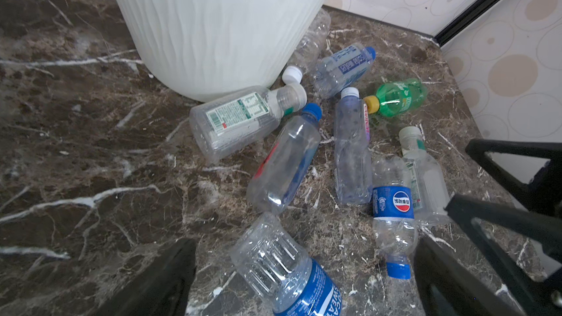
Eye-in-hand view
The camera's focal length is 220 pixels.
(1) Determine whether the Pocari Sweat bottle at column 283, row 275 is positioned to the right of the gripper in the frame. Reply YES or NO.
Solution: NO
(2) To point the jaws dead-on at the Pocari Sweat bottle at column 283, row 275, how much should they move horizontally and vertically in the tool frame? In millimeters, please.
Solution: Left 18 mm and down 132 mm
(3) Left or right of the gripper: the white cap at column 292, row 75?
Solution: Left
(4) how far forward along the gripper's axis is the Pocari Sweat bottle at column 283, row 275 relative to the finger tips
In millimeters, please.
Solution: 72 mm
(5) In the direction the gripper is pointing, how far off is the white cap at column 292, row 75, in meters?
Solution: 0.299 m
